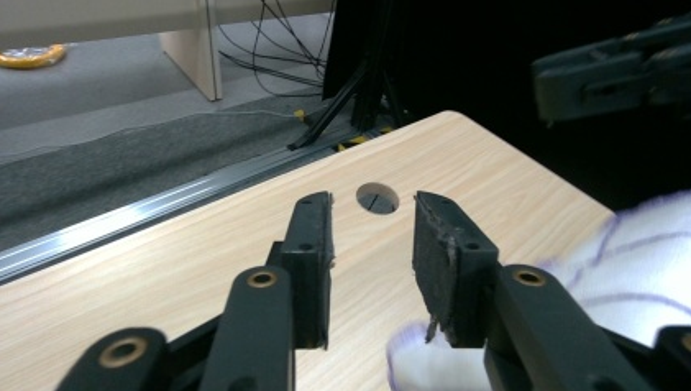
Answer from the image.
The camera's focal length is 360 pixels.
**Please compare point (102,222) and point (263,127) and say which is nearer to the camera.**
point (102,222)

**If I'm looking through this camera, how far away is point (122,230) (millimeters)?**
1028 mm

**Please compute the straight-line distance between point (102,222) and point (122,230). [millimeters]**
61 mm

**Q: distance between point (43,265) and point (263,127) (millimeters)?**
864 mm

**Point (43,265) is how far from the camera (millimeters)?**
913 mm

**Which is further off, point (146,71) or point (107,36)?**
point (146,71)

**distance from camera to point (452,250) (millimeters)?**
77 mm

**I'd like to know the distance between point (107,36) and point (452,250). [millimeters]**
1467 mm

